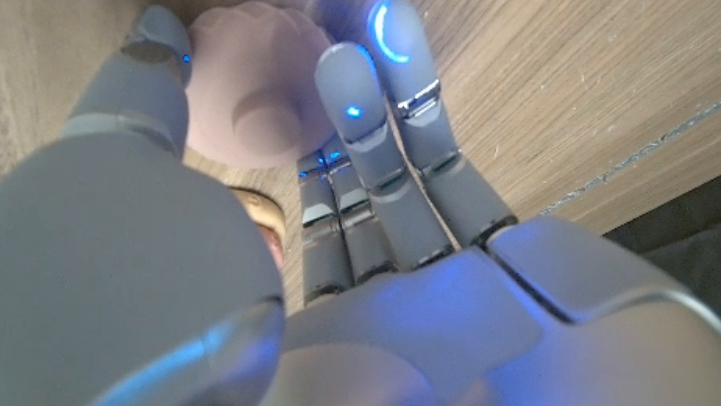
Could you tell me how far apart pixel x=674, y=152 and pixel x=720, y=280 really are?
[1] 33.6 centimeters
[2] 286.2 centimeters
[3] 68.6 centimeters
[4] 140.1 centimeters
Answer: 1
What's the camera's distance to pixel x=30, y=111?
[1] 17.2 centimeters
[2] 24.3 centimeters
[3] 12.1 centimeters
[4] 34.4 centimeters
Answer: 3
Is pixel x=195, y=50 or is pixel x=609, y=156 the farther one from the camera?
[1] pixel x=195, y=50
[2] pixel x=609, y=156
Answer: 2
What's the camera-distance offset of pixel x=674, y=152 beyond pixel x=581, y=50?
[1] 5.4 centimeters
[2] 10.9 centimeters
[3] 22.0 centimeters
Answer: 2
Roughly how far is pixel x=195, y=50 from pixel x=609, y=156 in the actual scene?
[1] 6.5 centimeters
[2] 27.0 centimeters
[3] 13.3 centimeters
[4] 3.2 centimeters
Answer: 2
